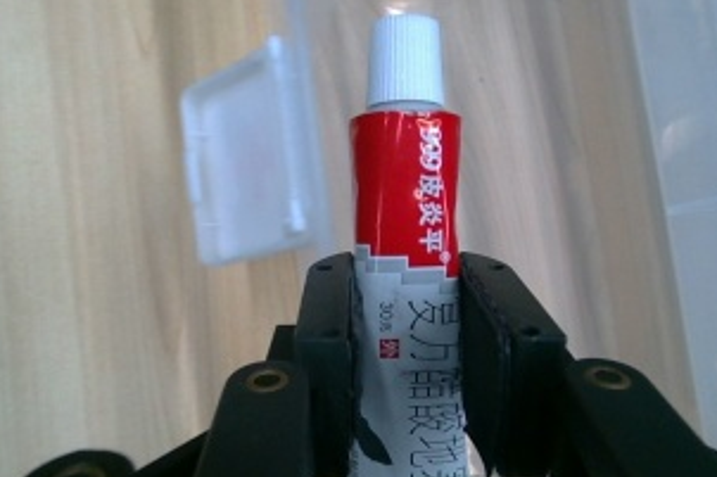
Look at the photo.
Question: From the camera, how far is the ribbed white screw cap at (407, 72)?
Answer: The depth is 9.5 cm.

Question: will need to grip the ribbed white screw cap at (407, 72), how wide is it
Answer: Roughly 1.3 cm.

